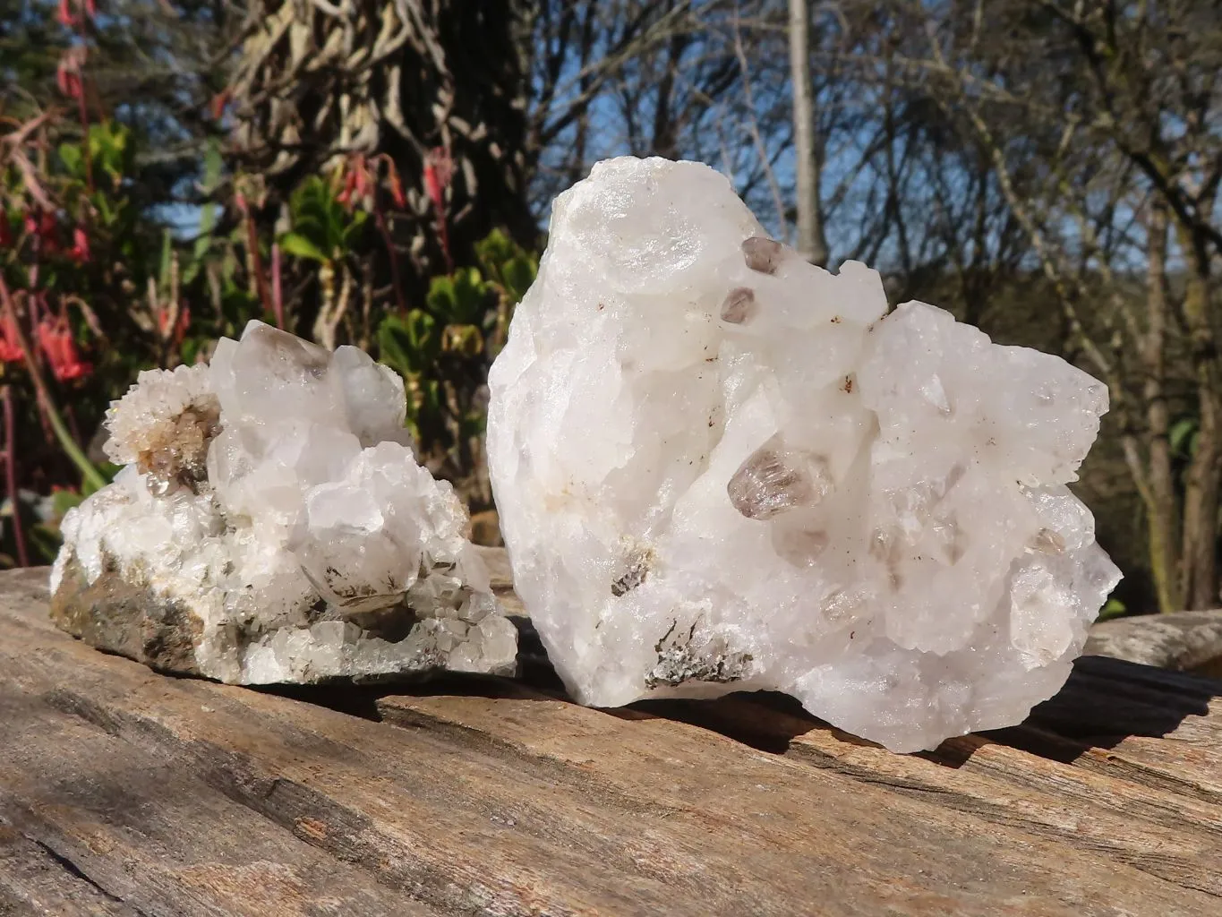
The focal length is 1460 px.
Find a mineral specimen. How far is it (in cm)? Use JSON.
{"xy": [781, 475], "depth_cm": 27.5}
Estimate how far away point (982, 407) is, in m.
0.27
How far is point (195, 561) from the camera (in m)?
0.31
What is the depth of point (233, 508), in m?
0.31
